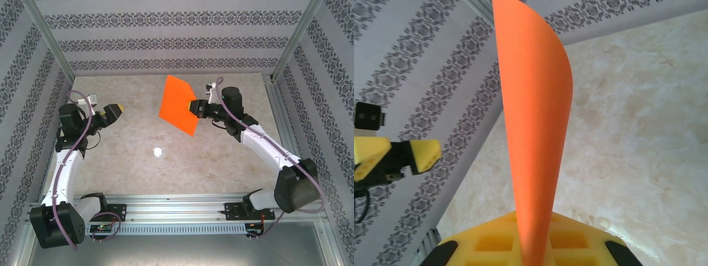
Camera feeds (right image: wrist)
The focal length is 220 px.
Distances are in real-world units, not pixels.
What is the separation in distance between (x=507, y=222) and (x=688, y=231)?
0.283 meters

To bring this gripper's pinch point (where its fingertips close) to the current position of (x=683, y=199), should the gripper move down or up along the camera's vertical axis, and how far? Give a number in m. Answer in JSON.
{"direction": "down", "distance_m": 0.048}

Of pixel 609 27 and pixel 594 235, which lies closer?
pixel 594 235

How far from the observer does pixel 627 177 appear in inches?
13.48

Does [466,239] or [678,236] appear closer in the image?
[466,239]

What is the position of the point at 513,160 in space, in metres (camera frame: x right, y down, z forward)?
(-0.005, 0.007, 0.060)

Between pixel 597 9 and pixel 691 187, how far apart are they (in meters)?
0.456

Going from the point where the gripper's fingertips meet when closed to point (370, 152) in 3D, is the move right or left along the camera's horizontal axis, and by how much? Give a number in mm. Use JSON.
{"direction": "left", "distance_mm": 181}

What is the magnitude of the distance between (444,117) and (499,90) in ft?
0.705

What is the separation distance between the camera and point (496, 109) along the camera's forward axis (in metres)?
0.786

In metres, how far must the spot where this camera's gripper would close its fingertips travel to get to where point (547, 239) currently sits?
0.032

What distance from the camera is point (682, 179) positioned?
0.950ft

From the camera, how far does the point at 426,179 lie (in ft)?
2.268

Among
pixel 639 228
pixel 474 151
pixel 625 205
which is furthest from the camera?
pixel 474 151

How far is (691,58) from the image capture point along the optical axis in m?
0.364

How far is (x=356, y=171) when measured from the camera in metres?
0.247

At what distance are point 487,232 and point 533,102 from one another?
4.5 cm

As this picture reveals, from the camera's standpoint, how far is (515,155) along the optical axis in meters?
0.060

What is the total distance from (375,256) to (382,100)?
462 mm

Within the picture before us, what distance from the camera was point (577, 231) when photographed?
7.0 centimetres

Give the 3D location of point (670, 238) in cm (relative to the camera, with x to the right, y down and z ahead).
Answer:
(17.4, 12.8, 26.8)

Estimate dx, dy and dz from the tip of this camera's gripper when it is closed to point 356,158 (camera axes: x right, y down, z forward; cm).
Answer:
(-19.1, -1.1, 14.0)

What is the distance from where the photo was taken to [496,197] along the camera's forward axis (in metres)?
0.553

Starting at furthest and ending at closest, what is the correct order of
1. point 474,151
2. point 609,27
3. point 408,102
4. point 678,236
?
point 474,151 > point 408,102 > point 609,27 > point 678,236

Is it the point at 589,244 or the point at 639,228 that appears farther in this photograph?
the point at 639,228

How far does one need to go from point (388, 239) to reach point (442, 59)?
573 millimetres

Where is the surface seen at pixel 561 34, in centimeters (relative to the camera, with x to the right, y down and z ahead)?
(9.4, -30.7, 66.5)
